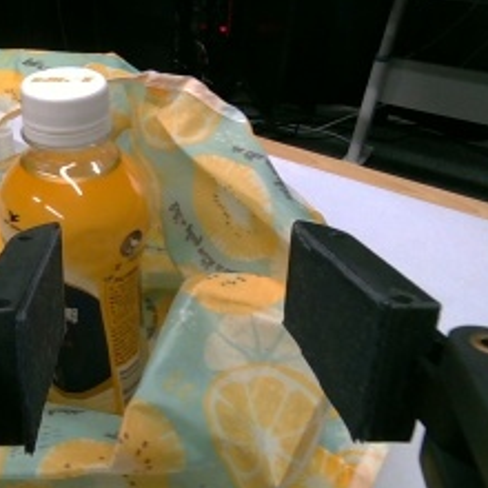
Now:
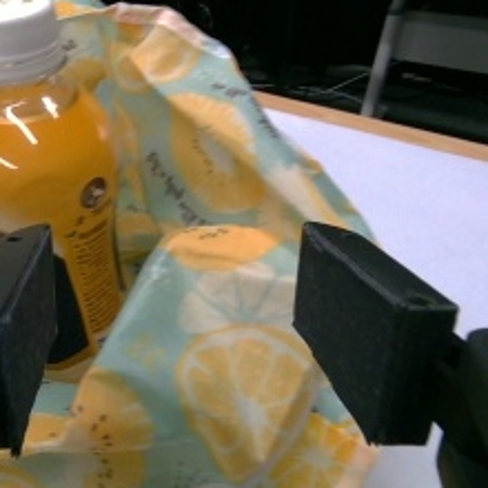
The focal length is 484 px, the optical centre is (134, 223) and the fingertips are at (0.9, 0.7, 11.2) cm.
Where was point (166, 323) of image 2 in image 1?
[194, 360]
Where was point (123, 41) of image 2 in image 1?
[150, 102]
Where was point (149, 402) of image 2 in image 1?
[182, 431]
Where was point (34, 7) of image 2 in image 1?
[93, 87]
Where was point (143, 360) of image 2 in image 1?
[176, 394]
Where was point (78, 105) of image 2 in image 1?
[121, 167]
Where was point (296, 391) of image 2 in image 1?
[306, 424]
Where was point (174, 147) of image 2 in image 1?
[195, 199]
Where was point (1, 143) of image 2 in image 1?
[52, 196]
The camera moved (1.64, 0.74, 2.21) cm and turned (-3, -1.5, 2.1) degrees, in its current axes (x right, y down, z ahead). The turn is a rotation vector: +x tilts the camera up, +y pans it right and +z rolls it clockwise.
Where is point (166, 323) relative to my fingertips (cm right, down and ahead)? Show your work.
Match in image 1: (194, 360)
Lens distortion: small
Corrected for the turn = (194, 360) rotated by (3, 1.5, -2.1) degrees = (211, 331)
Disparity in x = 211 - 166 = 45 px
Pixels from centre = 211 - 134 = 77 px
Depth = (focal length · move right - pixels from centre · move ahead) / disparity = (484 · 1.64 - 77 · 2.21) / 45 = (793.76 - 170.17) / 45 = 623.59 / 45 = 13.9 cm
Right of the camera = (x - centre x) · depth / focal length = (166 - 134) · 13.9 / 484 = 0.9 cm
Down from the camera = (y - centre y) · depth / focal length = (323 - 223) · 13.9 / 484 = 2.9 cm
Offset = (right, down, depth) - fingertips = (0.9, 2.9, 13.9) - (0.9, 0.7, 11.2) = (0.0, 2.2, 2.7) cm
Between the fingers? no
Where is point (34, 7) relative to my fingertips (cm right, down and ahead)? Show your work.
Match in image 1: (93, 87)
Lens distortion: small
Corrected for the turn = (93, 87) rotated by (3, 1.5, -2.1) degrees = (100, 61)
Disparity in x = 100 - 34 = 66 px
Pixels from centre = 100 - 134 = -34 px
Depth = (focal length · move right - pixels from centre · move ahead) / disparity = (484 · 1.64 - (-34) · 2.21) / 66 = (793.76 - (-75.14)) / 66 = 868.9 / 66 = 13.2 cm
Right of the camera = (x - centre x) · depth / focal length = (34 - 134) · 13.2 / 484 = -2.7 cm
Down from the camera = (y - centre y) · depth / focal length = (7 - 223) · 13.2 / 484 = -5.9 cm
Offset = (right, down, depth) - fingertips = (-2.7, -5.9, 13.2) - (0.9, 0.7, 11.2) = (-3.6, -6.6, 2.0) cm
Between the fingers? no
